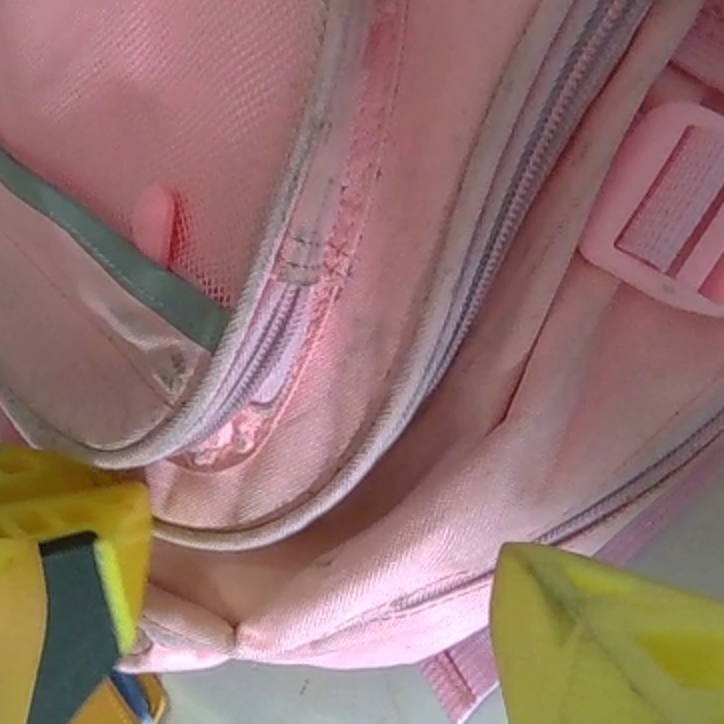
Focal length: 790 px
Q1. Must the end effector translate rightward to align with the pink student bag @ column 183, row 121?
A1. No

Q2. Which vertical way does the arm shift, in its camera's picture, to aim straight at the pink student bag @ column 183, row 121?
A2. Up

Q3. Tool tip moves 5.1 centimetres along its heading. Still short of the pink student bag @ column 183, row 121 afterwards?
A3. Yes

